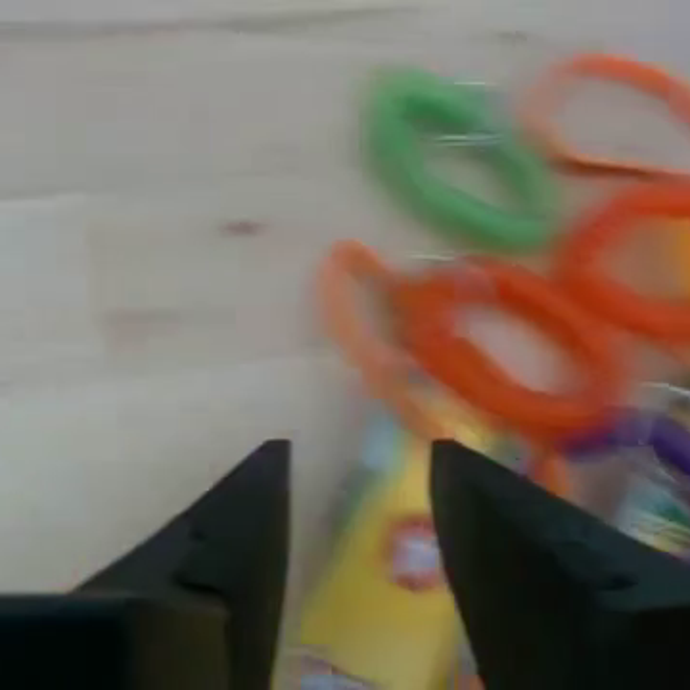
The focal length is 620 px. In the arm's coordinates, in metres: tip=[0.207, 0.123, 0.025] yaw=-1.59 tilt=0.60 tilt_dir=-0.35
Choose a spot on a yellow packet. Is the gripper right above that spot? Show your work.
Yellow packet: at (397, 575)
Spot straight below the gripper: (314, 466)
Error right in the picture ≈ 0.014 m
Error up in the picture ≈ -0.023 m
Picture right, in the arm's axes = (cos(yaw), sin(yaw)) = (cos(-1.59), sin(-1.59)) = (-0.019, -1.000)
Picture up, in the arm's axes = (-sin(yaw), cos(yaw)) = (1.000, -0.019)
Move = error right × picture right + error up × picture up = 0.014 × (-0.019, -1.000) + (-0.023) × (1.000, -0.019) = (-0.023, -0.014) m
Target = tip + move = (0.207, 0.123) + (-0.023, -0.014) = (0.184, 0.109) m
Length of the move = √((-0.023)² + (-0.014)²) = 0.027 m
Lined up (within 0.02 m)? 0.027 ≥ 0.02, so no
